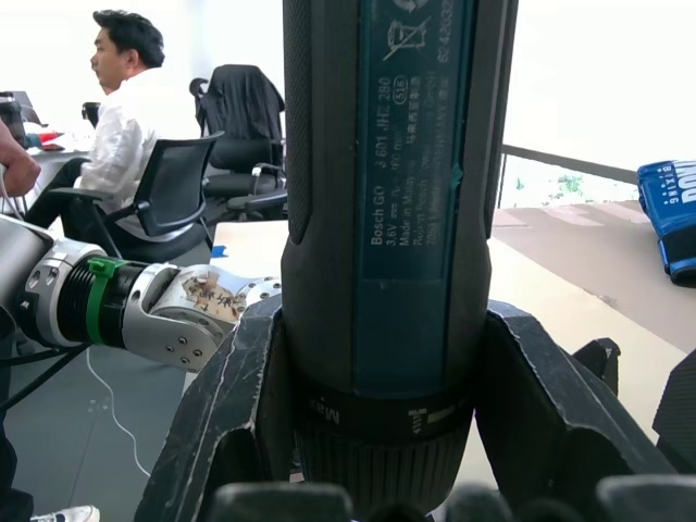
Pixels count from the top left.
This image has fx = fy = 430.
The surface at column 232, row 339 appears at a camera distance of 7.2 cm.
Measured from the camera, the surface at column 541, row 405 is 6.0 cm away.
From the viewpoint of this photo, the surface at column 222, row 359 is 6.7 cm away.
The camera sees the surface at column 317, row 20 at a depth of 5.8 cm.
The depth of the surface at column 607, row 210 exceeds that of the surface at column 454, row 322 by 70.5 cm.
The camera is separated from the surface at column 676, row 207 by 55.9 cm.
